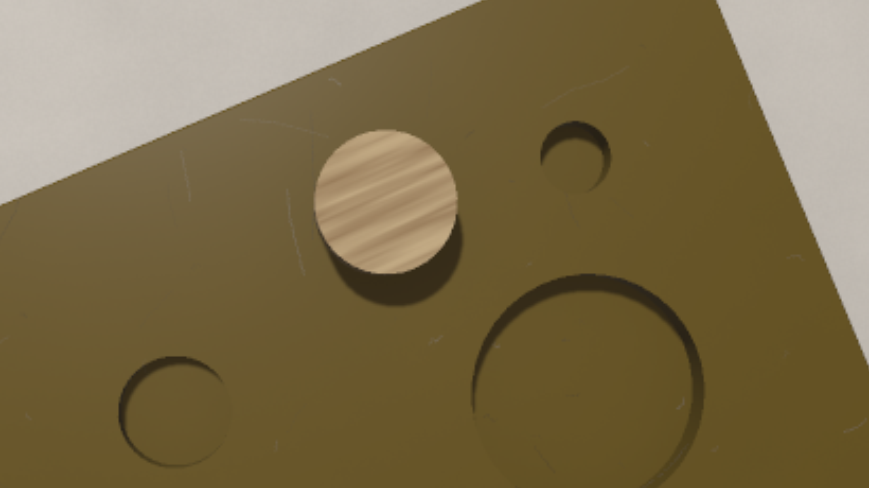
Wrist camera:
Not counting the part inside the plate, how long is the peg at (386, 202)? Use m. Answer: 0.01 metres
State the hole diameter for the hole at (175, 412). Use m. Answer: 0.02 metres
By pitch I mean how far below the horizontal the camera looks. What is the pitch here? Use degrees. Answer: 80°
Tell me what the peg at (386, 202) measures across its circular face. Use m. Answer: 0.03 metres
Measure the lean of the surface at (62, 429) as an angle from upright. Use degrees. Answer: 90°
